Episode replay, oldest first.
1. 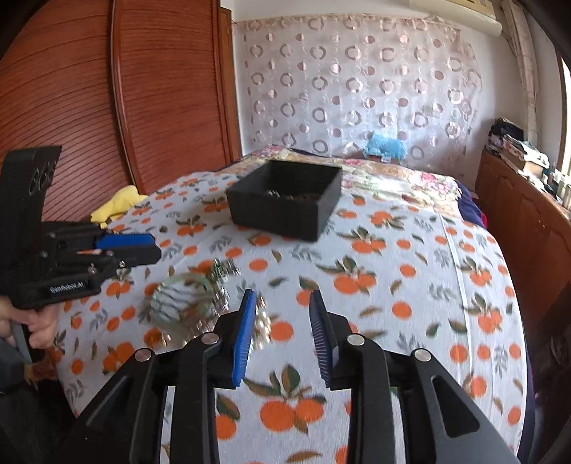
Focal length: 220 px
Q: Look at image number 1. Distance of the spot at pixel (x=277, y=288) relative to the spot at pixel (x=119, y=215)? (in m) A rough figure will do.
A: 0.67 m.
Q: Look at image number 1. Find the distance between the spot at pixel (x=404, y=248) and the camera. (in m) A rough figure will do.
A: 0.26 m.
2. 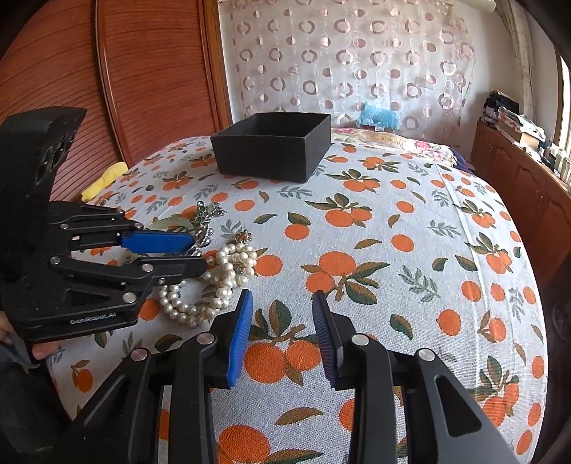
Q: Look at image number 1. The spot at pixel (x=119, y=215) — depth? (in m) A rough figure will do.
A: 0.60 m.
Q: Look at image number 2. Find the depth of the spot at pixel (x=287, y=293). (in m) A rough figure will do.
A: 0.15 m.
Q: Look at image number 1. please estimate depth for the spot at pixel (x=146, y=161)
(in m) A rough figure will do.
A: 0.86 m.
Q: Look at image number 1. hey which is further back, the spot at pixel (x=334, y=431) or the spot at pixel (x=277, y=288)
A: The spot at pixel (x=277, y=288).
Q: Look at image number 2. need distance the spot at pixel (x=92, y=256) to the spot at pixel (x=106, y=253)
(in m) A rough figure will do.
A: 0.03 m.
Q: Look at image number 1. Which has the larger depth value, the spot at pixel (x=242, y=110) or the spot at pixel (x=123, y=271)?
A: The spot at pixel (x=242, y=110).
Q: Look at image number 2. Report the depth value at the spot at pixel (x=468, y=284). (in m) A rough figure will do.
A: 0.13 m.
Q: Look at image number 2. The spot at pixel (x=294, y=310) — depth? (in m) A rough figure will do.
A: 0.14 m.
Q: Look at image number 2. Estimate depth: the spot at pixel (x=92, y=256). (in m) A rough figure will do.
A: 0.20 m.
